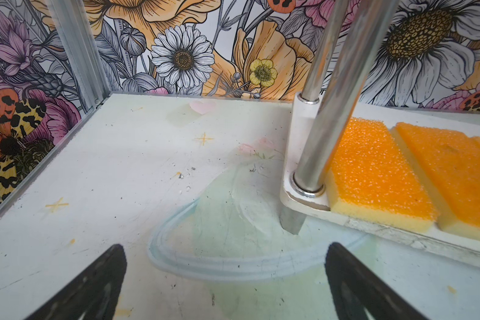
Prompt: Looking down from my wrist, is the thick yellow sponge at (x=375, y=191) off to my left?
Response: No.

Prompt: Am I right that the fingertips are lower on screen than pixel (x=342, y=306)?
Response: No.

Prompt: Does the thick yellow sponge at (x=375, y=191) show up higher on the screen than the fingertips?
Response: Yes.

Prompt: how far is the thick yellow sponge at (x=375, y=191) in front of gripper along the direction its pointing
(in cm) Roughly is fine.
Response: 6cm.

